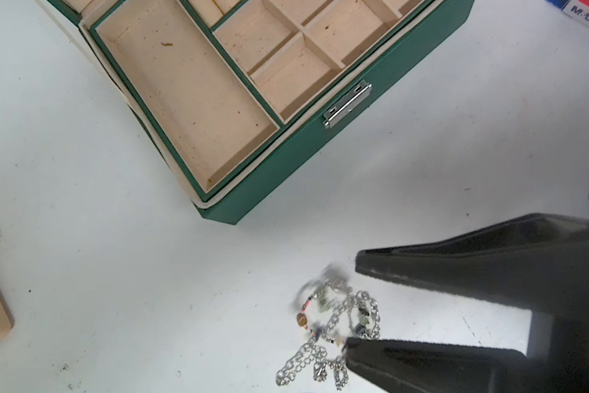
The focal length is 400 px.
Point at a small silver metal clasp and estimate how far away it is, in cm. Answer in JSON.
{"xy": [360, 92], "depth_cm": 25.7}
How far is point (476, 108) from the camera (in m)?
0.29
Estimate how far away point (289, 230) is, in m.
0.30
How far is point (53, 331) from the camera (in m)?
0.33
